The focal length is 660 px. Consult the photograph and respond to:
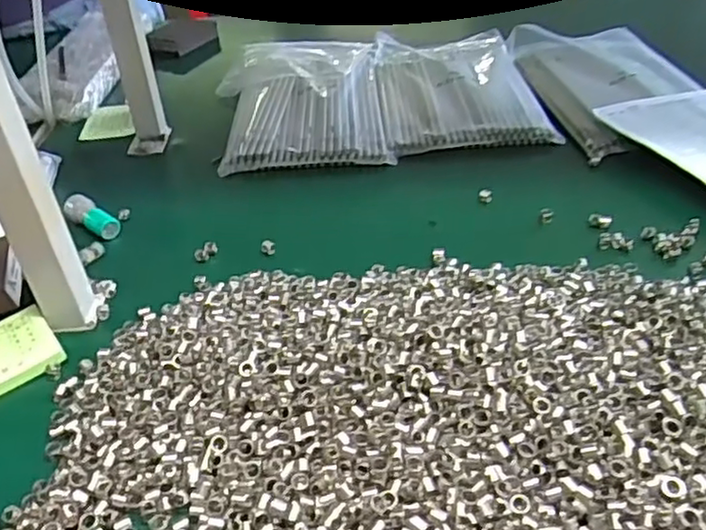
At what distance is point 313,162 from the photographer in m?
0.704

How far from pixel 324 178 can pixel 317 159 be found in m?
0.025

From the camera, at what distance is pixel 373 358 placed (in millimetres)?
424

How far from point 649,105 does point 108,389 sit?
616 millimetres

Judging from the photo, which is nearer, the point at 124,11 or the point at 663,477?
the point at 663,477

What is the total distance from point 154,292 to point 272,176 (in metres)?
0.211

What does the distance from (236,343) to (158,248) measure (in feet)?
0.631

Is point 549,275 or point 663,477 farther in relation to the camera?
point 549,275

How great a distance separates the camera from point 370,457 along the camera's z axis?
371mm

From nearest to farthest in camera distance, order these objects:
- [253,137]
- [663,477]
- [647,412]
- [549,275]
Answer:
[663,477] < [647,412] < [549,275] < [253,137]

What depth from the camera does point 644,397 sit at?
398 mm

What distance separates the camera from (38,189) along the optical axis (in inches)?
17.87

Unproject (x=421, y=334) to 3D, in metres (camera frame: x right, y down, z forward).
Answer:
(0.046, 0.046, 0.438)

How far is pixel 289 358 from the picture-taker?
0.436m

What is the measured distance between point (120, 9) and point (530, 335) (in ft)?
1.822

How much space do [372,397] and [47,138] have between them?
630 millimetres

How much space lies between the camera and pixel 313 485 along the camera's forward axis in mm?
370

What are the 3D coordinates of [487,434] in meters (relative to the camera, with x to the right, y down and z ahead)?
(0.079, 0.099, 0.385)

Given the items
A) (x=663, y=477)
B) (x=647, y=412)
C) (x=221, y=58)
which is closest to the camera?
(x=663, y=477)

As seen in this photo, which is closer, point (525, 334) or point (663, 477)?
point (663, 477)

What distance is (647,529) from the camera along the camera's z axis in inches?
13.18

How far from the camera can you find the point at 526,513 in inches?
13.66

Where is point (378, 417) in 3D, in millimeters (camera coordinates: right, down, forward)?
(15, 91, 392)
